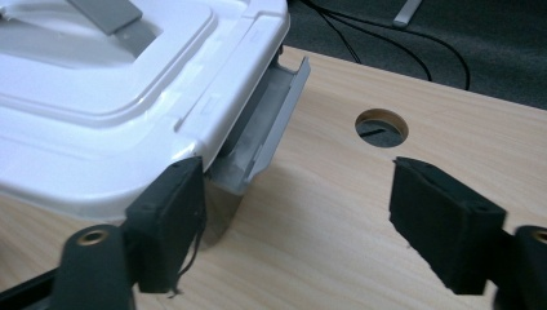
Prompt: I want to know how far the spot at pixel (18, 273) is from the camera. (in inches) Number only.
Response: 8.4

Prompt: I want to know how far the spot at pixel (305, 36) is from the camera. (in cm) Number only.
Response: 143.5

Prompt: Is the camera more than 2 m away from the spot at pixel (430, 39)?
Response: no

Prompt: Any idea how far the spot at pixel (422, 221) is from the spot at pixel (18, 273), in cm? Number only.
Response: 28.2

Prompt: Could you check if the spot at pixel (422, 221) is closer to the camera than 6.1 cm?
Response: no

